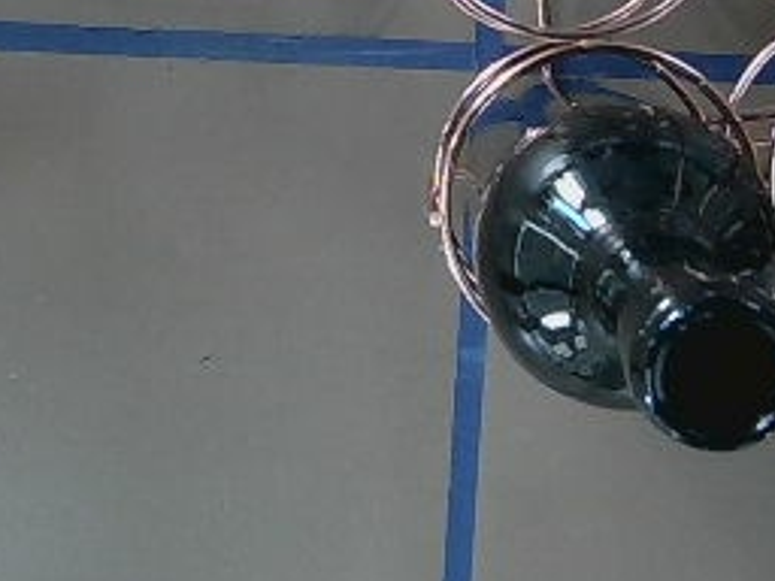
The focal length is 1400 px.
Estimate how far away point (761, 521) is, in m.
0.49
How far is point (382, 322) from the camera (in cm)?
48.8
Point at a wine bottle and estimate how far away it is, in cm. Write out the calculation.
Pixel: (631, 234)
Edge pixels: (596, 403), (708, 132)
Span in the image = √((708 − 596)² + (403 − 132)²) = 293 px
Physical span ≈ 6.8 cm
Distance = focal length × physical span / span in the image = 1400 × 6.8 / 293 = 32.5 cm
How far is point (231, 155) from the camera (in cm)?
48.2
